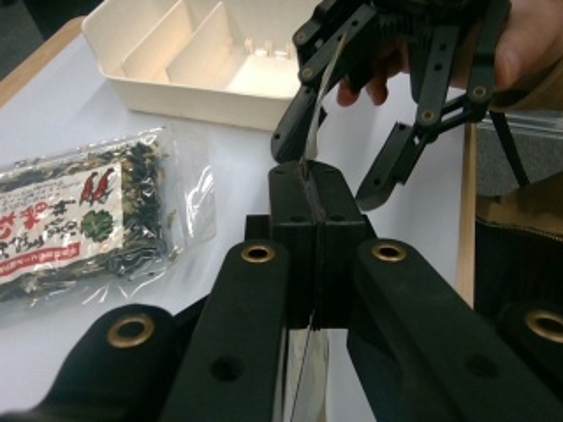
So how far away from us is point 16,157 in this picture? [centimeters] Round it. approx. 39 centimeters
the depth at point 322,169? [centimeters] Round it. approx. 12 centimeters
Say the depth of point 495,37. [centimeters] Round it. approx. 16 centimeters
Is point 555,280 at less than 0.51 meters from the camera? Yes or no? yes
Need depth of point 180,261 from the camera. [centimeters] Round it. approx. 30 centimeters
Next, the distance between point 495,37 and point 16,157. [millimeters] approx. 430 millimeters
